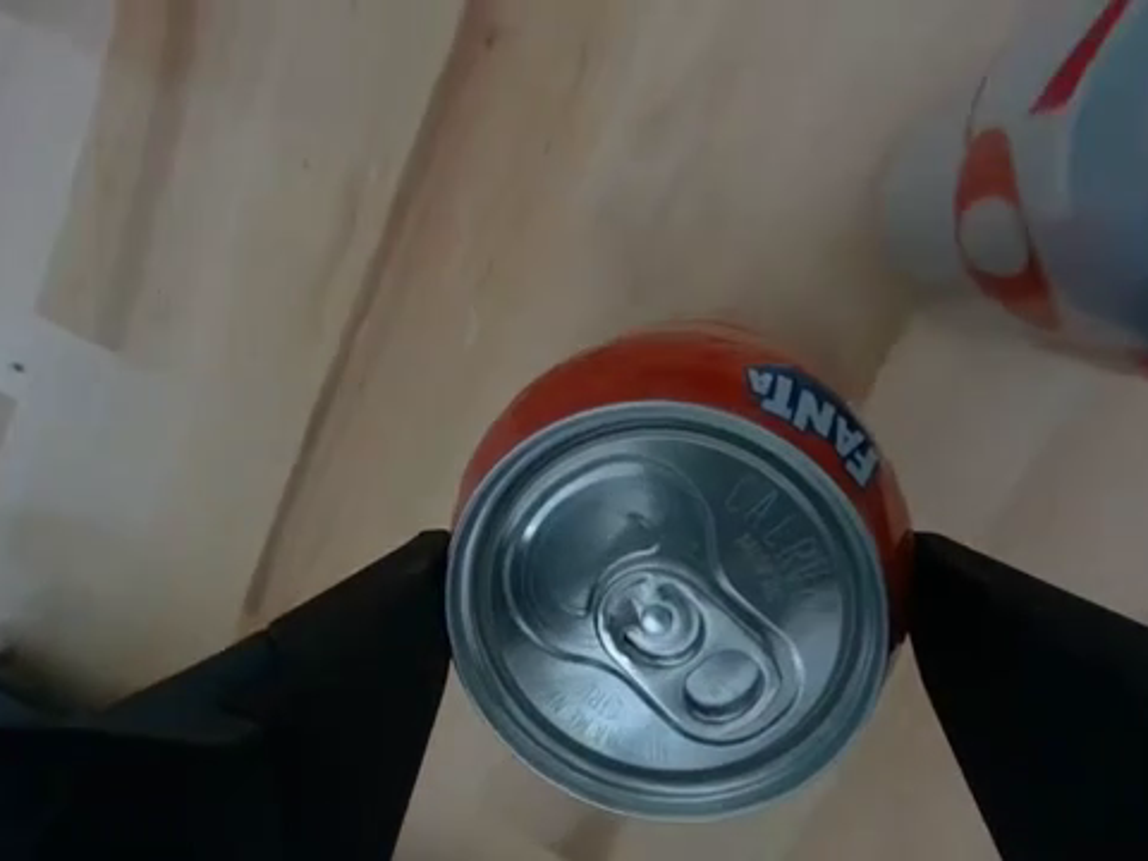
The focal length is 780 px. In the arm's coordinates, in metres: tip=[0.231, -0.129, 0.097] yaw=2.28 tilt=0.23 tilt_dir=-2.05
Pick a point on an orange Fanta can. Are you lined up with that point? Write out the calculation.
Orange Fanta can: at (668, 601)
Spot straight below the gripper: (684, 572)
Gap right in the image: about -0.002 m
Gap up in the image: about 0.002 m
Image right, in the arm's axes = (cos(yaw), sin(yaw)) = (cos(2.28), sin(2.28)) = (-0.651, 0.759)
Image up, in the arm's axes = (-sin(yaw), cos(yaw)) = (-0.759, -0.651)
Move = gap right * image right + gap up * image up = -0.002 * (-0.651, 0.759) + 0.002 * (-0.759, -0.651) = (0.000, -0.003) m
Target = tip + move = (0.231, -0.129) + (0.000, -0.003) = (0.231, -0.132) m
Length of the move = sqrt(0.000^2 + (-0.003)^2) = 0.003 m
Lined up (within 0.02 m)? 0.003 < 0.02, so yes
